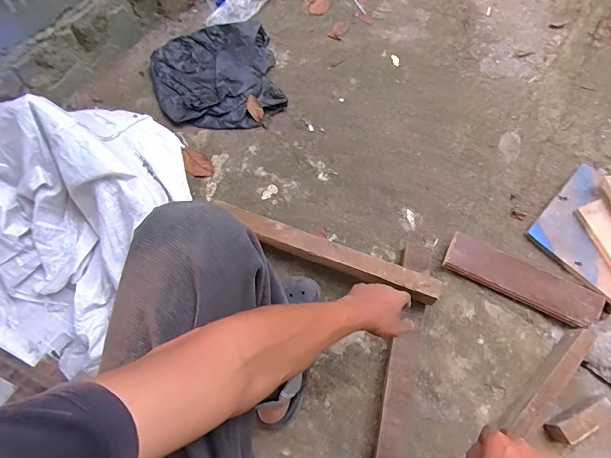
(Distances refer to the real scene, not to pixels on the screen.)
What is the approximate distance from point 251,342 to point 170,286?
81 millimetres

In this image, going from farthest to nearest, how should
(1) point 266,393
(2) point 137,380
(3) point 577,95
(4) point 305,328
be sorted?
(3) point 577,95
(4) point 305,328
(1) point 266,393
(2) point 137,380

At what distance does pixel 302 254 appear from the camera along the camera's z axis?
79.4 centimetres

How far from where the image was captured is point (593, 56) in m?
1.033

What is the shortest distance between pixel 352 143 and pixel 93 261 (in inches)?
25.12

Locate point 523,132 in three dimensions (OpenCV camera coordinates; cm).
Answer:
(56.1, -24.8, 95.1)

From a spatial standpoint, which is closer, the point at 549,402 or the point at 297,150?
the point at 549,402

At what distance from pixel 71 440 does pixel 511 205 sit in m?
0.929

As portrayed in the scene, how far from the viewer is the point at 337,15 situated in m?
1.116

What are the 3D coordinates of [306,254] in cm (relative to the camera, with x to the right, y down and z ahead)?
(0.3, 5.2, 78.9)

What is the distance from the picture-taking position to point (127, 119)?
0.927 m

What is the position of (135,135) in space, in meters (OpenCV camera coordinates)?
(-0.392, -0.217, 0.897)

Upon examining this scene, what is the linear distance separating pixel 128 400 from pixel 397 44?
3.668 ft

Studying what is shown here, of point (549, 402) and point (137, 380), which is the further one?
point (549, 402)

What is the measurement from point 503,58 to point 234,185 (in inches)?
33.40

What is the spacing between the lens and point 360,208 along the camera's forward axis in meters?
0.900

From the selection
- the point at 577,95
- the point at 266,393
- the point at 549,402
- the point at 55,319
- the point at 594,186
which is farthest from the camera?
the point at 577,95

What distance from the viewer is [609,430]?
28.27 inches

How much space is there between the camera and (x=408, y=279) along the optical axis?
2.422 feet

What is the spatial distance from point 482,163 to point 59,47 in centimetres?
107.6

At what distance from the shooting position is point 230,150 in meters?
0.961

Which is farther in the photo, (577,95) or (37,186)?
(577,95)

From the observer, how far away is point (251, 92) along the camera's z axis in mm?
1006
